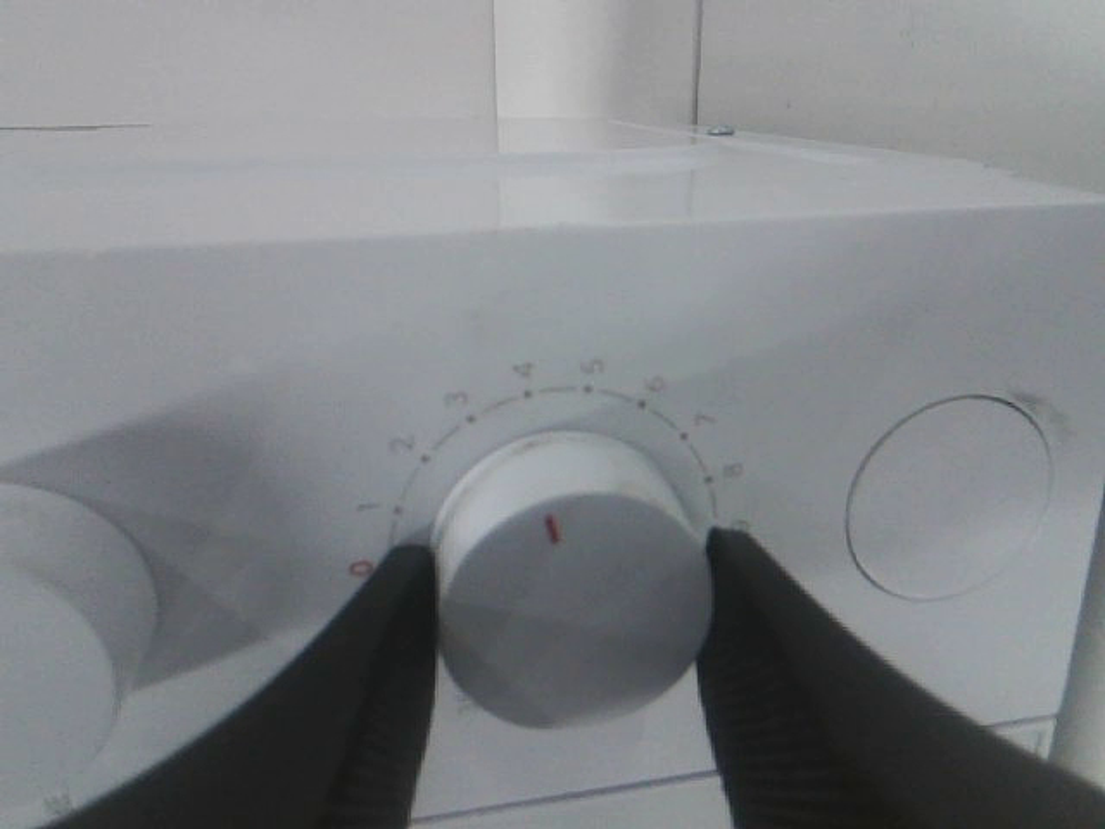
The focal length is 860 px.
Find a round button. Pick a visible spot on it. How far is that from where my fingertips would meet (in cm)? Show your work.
Where the fingertips would meet: pixel (554, 607), depth: about 12.0 cm
Round button: pixel (950, 498), depth: about 13.3 cm
Ahead = object depth - fingertip depth = 13.3 - 12.0 = 1.3 cm
Right of the fingertips: about 6.0 cm
Down from the fingertips: about -1.4 cm
Total distance = sqrt(ahead^2 + right^2 + down^2) = sqrt(1.3^2 + 6.0^2 + (-1.4)^2) = 6.3 cm
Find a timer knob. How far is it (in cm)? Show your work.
Location: (570, 605)
Opposite edges: (562, 433), (583, 720)
Span in the image = sqrt((583 - 562)^2 + (720 - 433)^2) = 288 px
Actual span: about 3.7 cm
Distance = focal length * actual span / span in the image = 860 * 3.7 / 288 = 11.0 cm
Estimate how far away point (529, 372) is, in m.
0.11
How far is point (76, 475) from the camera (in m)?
0.11
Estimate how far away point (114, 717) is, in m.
0.11
